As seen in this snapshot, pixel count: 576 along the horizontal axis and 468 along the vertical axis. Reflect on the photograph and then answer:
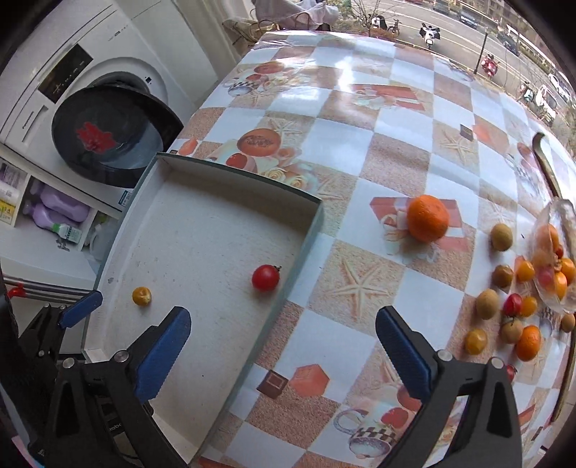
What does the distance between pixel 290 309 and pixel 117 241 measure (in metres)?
0.217

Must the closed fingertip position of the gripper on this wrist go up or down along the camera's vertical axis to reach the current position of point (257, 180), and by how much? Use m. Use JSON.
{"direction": "up", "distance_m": 0.093}

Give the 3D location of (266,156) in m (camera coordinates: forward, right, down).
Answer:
(0.223, -0.017, -0.095)

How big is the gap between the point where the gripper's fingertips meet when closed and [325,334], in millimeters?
62

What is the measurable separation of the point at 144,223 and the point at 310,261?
0.210m

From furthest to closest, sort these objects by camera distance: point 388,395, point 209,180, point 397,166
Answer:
point 209,180 → point 397,166 → point 388,395

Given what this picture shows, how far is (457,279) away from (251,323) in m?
0.188

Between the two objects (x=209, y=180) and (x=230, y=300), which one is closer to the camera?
(x=230, y=300)

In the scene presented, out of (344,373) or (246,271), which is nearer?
(344,373)

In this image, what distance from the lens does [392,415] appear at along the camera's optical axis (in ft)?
0.436

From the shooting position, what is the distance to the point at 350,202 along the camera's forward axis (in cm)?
19.0

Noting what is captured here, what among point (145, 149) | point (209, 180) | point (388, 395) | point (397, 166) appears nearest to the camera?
point (388, 395)

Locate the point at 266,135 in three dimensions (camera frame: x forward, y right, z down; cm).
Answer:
(23.1, -1.8, -12.6)

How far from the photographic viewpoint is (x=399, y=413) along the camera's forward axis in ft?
0.433

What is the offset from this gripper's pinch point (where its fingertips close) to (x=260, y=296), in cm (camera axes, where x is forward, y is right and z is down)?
(5.5, -2.0, 0.6)

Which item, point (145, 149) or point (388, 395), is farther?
point (145, 149)

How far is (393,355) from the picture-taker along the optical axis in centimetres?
8.4

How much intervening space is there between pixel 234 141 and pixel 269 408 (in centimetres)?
28.6

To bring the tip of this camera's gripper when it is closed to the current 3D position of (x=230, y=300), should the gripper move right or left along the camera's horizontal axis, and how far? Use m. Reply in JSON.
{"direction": "left", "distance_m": 0.048}

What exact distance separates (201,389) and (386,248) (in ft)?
0.714

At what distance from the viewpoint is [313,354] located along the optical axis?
0.543 feet

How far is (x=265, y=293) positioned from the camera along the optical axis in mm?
184

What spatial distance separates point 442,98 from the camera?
192mm

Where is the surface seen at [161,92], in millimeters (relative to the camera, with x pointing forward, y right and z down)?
(660, -508, -646)

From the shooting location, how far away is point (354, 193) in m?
0.191

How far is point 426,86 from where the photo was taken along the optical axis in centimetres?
20.1

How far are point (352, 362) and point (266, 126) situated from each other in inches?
10.26
